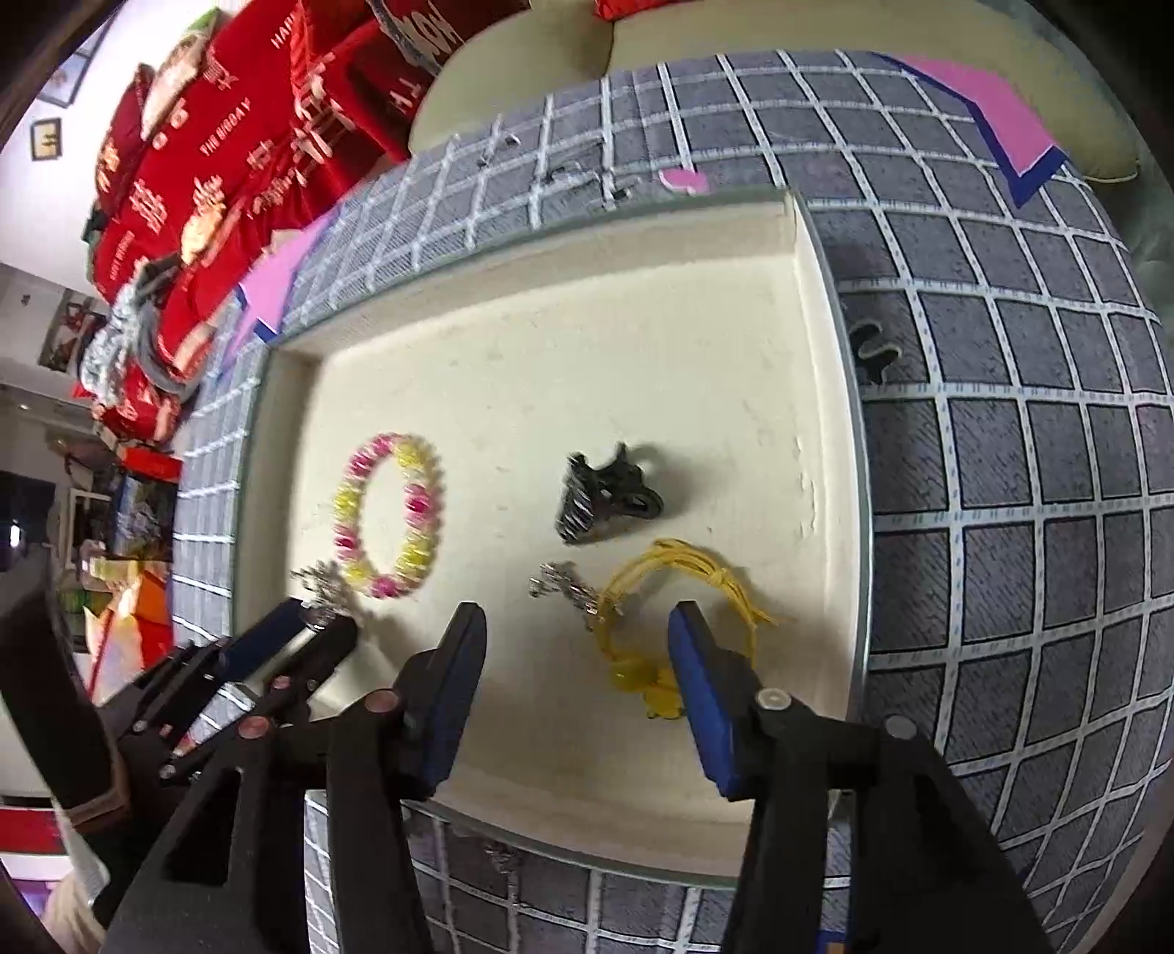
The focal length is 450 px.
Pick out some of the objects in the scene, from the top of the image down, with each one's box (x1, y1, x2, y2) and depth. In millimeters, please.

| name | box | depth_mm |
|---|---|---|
| white tray | [235, 198, 870, 876] | 145 |
| pink yellow beaded bracelet | [334, 433, 439, 598] | 187 |
| black hair clip | [556, 443, 663, 545] | 132 |
| yellow bracelet | [591, 539, 775, 718] | 132 |

